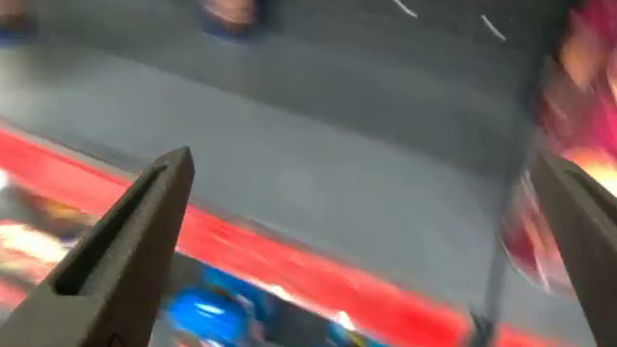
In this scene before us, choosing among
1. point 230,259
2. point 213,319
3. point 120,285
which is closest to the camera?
point 120,285

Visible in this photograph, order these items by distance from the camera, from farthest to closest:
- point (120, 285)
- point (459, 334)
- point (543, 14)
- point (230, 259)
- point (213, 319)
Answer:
point (213, 319) > point (543, 14) > point (230, 259) > point (459, 334) > point (120, 285)

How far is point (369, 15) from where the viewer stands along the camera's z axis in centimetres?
53.5

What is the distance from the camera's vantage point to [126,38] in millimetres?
502

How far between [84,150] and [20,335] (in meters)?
0.34

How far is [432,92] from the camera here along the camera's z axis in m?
0.45

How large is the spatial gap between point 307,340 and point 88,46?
496 mm

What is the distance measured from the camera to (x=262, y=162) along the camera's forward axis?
1.235ft

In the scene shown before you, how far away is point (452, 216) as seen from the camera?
334 millimetres

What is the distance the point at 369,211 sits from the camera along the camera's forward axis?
0.34m

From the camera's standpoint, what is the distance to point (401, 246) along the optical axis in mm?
316

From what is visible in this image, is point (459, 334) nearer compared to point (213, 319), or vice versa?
point (459, 334)

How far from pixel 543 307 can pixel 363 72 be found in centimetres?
29.2

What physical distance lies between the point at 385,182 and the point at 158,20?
0.35 metres

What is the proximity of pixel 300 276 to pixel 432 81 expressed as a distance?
0.26 m

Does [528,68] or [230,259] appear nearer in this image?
[230,259]

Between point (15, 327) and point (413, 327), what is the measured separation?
0.26m

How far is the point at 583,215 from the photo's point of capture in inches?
3.71

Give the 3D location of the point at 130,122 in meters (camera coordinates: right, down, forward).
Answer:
(-0.160, -0.046, 0.408)

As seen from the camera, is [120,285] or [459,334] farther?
[459,334]

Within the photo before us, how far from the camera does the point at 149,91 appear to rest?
441 mm

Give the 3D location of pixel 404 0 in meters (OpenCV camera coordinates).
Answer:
(0.112, -0.201, 0.509)

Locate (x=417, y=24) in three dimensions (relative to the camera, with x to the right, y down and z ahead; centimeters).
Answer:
(13.1, -17.7, 52.0)
